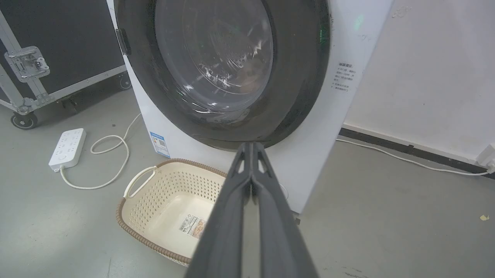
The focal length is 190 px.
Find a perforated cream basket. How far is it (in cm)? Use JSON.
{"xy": [164, 211], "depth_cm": 60.7}
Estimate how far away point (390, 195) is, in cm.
69.0
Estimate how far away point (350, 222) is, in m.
0.61
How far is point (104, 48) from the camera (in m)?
1.03
